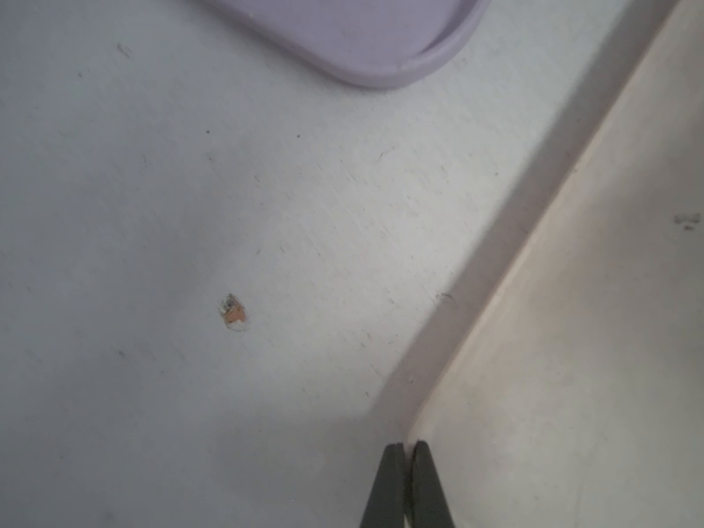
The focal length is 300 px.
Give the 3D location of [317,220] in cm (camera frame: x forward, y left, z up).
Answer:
(10.2, 1.1, 1.4)

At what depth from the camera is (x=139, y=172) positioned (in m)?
0.110

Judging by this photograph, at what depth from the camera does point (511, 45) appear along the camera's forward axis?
0.094 meters

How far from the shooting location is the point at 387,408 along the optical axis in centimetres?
10.2

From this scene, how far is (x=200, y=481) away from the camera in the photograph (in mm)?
111

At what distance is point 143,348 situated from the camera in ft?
0.366

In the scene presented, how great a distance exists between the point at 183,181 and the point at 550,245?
0.126 metres

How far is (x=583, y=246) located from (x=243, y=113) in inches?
4.72

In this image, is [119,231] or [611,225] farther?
[119,231]

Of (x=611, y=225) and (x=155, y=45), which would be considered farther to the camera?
(x=155, y=45)

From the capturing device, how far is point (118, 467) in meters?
0.114

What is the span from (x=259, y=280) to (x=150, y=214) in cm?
4.5

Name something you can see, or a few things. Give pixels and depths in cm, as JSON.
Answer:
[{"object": "scuffed white counter", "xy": [173, 183], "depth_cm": 10.9}]

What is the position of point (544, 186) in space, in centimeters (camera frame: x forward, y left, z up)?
(9.1, -6.3, 2.3)

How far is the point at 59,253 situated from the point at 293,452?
4.21 inches

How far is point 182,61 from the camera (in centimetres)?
10.8

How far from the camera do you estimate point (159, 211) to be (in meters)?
0.110
